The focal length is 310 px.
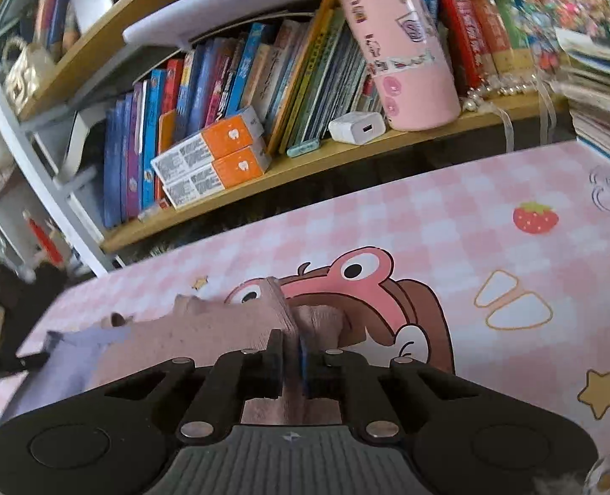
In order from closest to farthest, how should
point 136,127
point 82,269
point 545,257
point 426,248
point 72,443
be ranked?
point 72,443
point 545,257
point 426,248
point 136,127
point 82,269

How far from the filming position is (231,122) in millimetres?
338

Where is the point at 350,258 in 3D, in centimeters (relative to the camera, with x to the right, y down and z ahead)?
(3.5, 0.8, 24.1)

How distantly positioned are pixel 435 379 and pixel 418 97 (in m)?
0.277

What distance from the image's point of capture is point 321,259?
10.10 inches

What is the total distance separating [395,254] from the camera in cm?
22.3

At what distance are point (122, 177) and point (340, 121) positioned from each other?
1.216 ft

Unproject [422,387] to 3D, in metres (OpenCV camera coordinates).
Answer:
(0.029, 0.034, 0.068)

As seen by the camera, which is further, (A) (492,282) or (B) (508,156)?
(B) (508,156)

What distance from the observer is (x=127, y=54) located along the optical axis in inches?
14.61

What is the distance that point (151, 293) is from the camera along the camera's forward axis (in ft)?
1.098

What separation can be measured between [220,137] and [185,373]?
1.069 feet

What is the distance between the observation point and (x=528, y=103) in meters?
0.253

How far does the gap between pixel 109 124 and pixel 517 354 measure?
569 mm

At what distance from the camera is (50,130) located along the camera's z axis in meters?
0.416

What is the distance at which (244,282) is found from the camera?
274mm

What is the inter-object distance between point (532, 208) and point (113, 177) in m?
0.579

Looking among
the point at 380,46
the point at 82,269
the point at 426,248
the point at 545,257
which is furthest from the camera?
the point at 82,269

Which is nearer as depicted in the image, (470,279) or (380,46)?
(470,279)

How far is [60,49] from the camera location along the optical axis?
31.3 centimetres

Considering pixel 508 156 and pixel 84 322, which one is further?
pixel 84 322

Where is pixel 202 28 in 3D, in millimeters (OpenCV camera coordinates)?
(-113, -254, 284)
